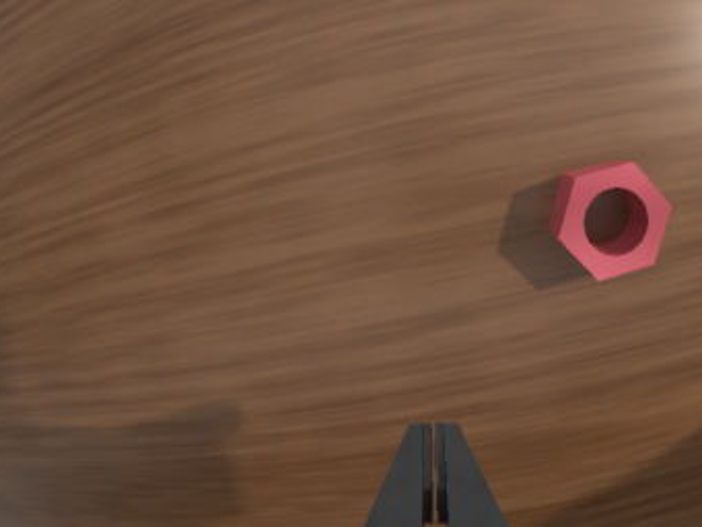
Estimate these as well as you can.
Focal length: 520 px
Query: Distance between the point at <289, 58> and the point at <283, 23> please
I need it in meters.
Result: 0.015 meters
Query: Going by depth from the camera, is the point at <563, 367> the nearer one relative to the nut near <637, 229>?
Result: no
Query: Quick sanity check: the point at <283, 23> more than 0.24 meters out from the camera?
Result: no
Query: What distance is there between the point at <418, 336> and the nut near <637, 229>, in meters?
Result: 0.096 meters
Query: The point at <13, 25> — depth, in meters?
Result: 0.209 meters
